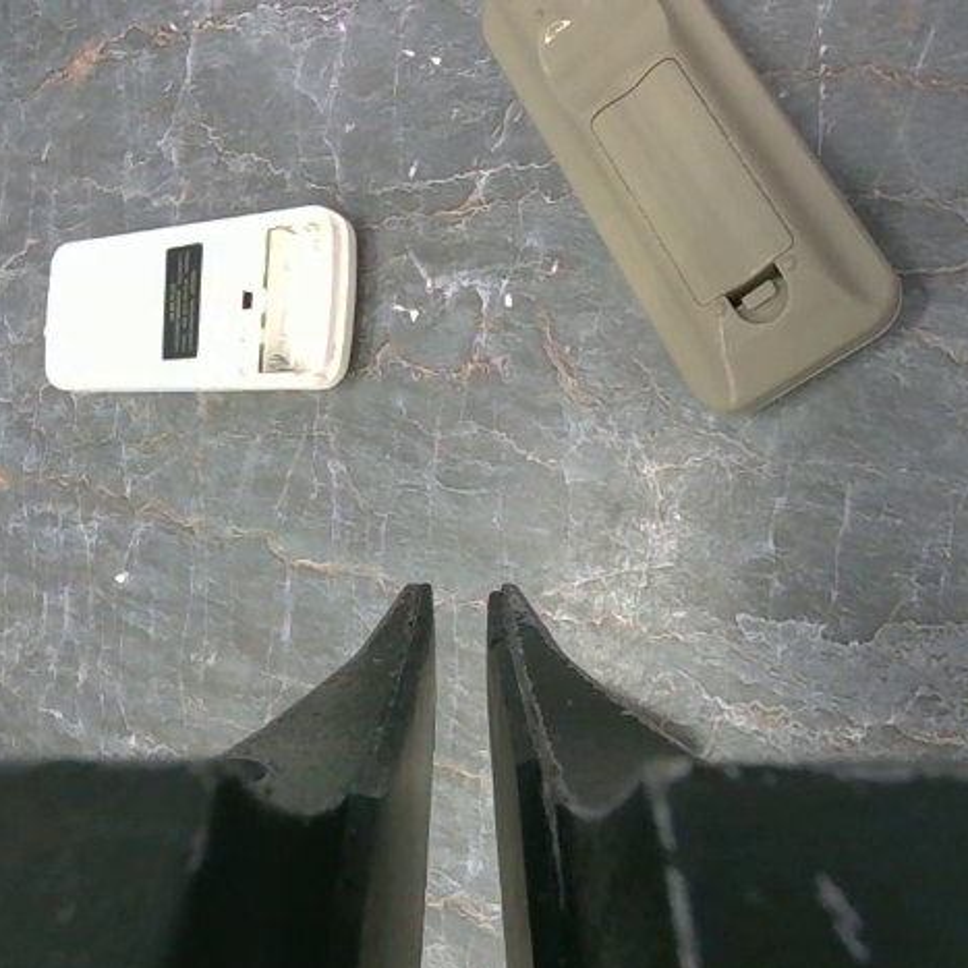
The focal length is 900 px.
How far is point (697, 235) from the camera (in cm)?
19.9
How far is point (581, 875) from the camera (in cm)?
4.8
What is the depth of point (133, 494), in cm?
32.4
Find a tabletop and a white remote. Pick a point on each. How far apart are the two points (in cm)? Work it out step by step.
Tabletop: pixel (11, 583), depth ≈ 36.0 cm
White remote: pixel (200, 305), depth ≈ 28.4 cm
Offset in the image plane ≈ 13.8 cm
Depth offset = 36.0 − 28.4 = 7.6 cm
Total distance = √(offset in the image plane² + depth offset²) = √(13.8² + 7.6²) = 15.8 cm
